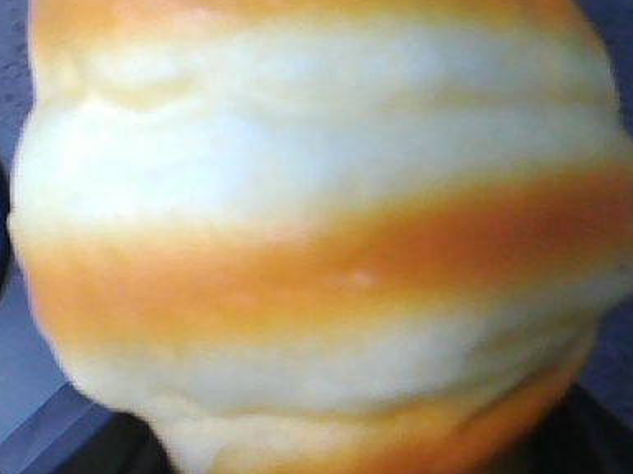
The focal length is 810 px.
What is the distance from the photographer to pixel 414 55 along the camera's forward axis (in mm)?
70

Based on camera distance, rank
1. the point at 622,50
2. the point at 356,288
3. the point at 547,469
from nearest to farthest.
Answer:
1. the point at 356,288
2. the point at 547,469
3. the point at 622,50

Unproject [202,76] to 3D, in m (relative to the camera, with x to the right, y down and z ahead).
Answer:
(-0.010, -0.014, 0.071)

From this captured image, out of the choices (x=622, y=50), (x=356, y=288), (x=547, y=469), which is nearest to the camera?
(x=356, y=288)

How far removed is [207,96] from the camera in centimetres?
7.1

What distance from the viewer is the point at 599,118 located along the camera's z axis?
0.08 metres

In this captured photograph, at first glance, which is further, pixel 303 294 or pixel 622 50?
pixel 622 50

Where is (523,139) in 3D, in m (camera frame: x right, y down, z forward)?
(0.019, -0.009, 0.074)

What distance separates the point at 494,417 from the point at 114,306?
38mm

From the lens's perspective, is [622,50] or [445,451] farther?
[622,50]

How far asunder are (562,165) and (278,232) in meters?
0.03

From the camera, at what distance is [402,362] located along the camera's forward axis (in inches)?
2.77

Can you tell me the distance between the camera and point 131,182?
7.3cm

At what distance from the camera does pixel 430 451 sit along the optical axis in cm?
7.7

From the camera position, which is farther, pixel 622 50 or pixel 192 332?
pixel 622 50

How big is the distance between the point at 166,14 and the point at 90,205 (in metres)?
0.02

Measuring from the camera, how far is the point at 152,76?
0.237 feet

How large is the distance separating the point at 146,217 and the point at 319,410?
2.3 centimetres

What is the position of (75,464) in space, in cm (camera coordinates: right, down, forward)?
(-2.5, 2.4, 8.8)

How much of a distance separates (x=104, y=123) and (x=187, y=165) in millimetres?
11

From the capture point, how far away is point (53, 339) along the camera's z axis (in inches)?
3.33

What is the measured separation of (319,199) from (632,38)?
0.673 ft

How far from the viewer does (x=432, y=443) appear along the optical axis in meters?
0.08
